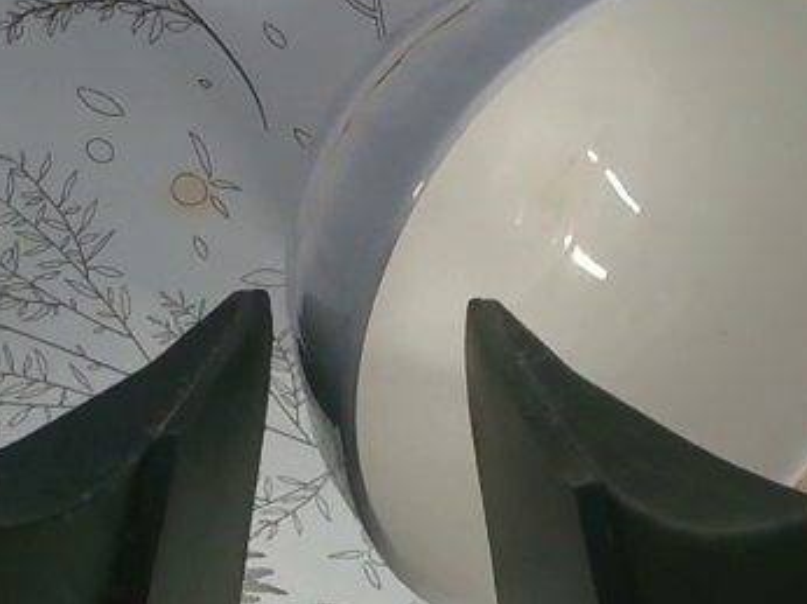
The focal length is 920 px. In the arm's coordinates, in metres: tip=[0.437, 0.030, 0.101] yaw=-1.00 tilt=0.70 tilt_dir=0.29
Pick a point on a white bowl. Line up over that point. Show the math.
White bowl: at (649, 152)
Where the gripper would land: (294, 215)
Error right in the image ≈ 0.071 m
Error up in the image ≈ 0.018 m
Image right, in the arm's axes = (cos(yaw), sin(yaw)) = (cos(-1.00), sin(-1.00)) = (0.540, -0.841)
Image up, in the arm's axes = (-sin(yaw), cos(yaw)) = (0.841, 0.540)
Move = error right × image right + error up × image up = 0.071 × (0.540, -0.841) + 0.018 × (0.841, 0.540) = (0.053, -0.050) m
New position = tip + move = (0.437, 0.030) + (0.053, -0.050) = (0.490, -0.020) m
Distance to move = √(0.053² + (-0.050)²) = 0.073 m
Lined up before the move (within 0.02 m)? 0.073 ≥ 0.02, so no
